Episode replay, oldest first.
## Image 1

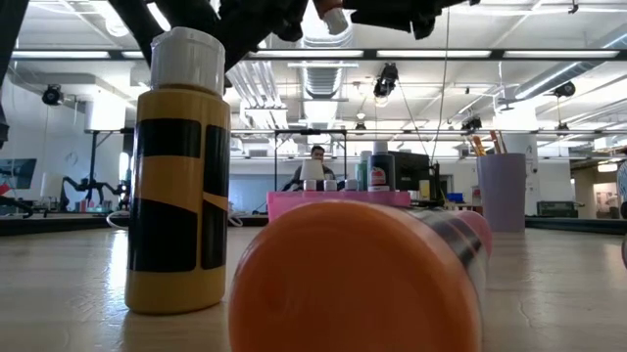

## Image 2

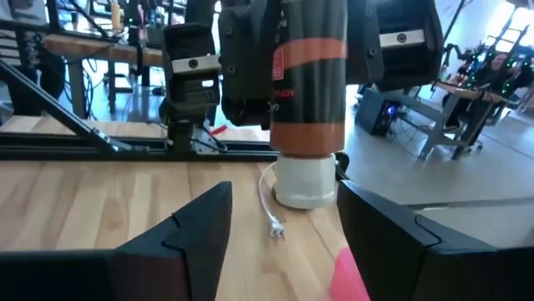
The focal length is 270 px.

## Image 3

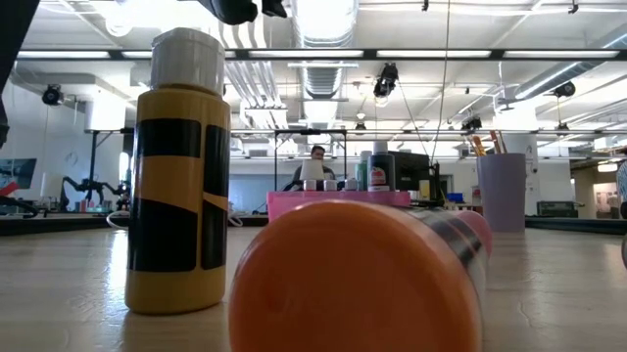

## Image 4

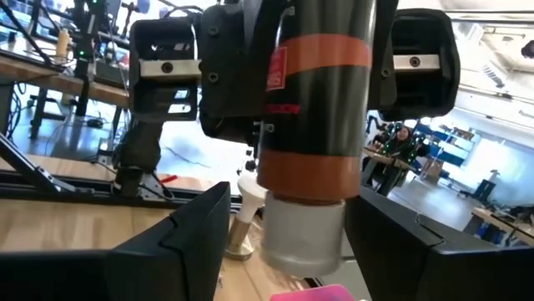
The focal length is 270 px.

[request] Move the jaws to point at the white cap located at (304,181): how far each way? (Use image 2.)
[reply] Right: 0.6 cm, then up: 0.2 cm.
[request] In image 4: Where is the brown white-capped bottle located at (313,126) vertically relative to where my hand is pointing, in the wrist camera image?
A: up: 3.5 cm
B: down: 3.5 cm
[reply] A
